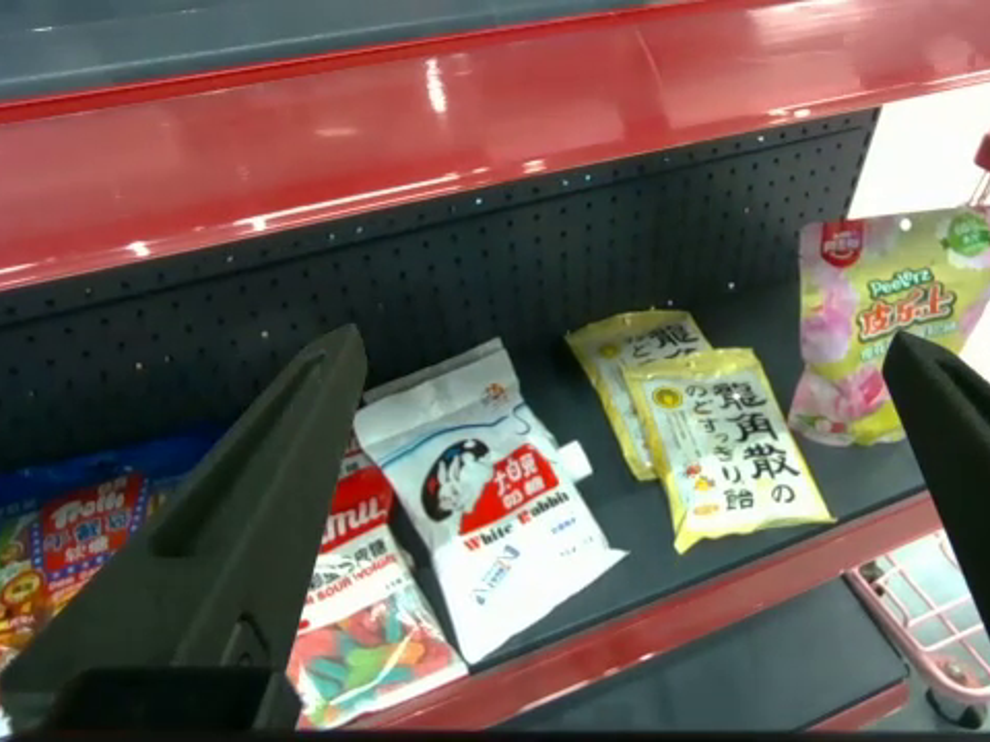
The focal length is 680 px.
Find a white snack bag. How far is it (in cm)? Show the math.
Location: (452, 435)
Endpoints: (415, 387), (548, 612)
Span in the image = sqrt((548 - 415)^2 + (612 - 387)^2) = 261 px
Physical span ≈ 21.2 cm
Depth = focal length * physical span / span in the image = 680 * 21.2 / 261 = 55.2 cm
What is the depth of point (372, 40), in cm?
17.7
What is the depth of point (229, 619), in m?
0.08
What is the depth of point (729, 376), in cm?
62.5
